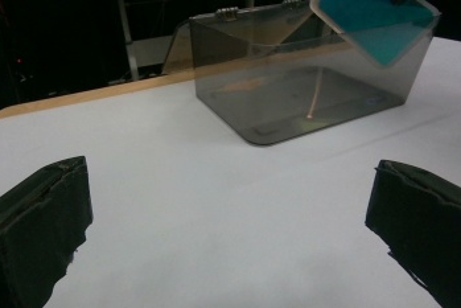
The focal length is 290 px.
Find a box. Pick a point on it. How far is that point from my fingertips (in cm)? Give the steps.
Where the fingertips would meet: at (226, 177), depth ≈ 11.4 cm
Box: at (292, 77), depth ≈ 25.2 cm
Forward = object depth - fingertip depth = 25.2 - 11.4 = 13.8 cm
Right of the fingertips ≈ 7.0 cm
Down from the fingertips ≈ -7.9 cm
Straight-line distance = √(forward² + right² + down²) = √(13.8² + 7.0² + (-7.9)²) = 17.4 cm
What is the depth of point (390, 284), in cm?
16.6
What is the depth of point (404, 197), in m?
0.080
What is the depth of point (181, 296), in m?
0.167
